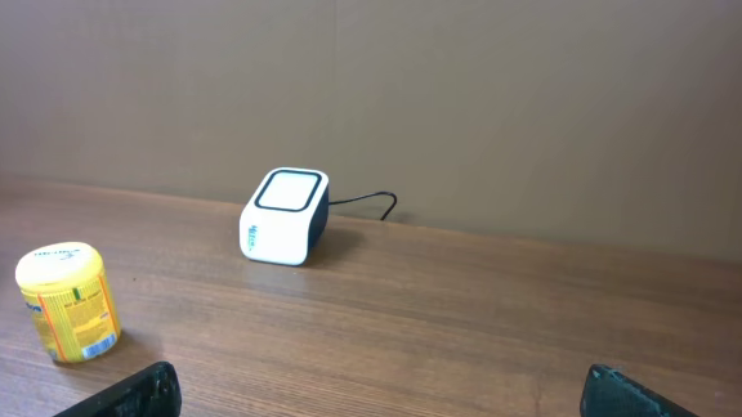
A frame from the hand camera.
- longest side of the small yellow can: 10.1 cm
- nearest to cam (the white barcode scanner|the small yellow can): the small yellow can
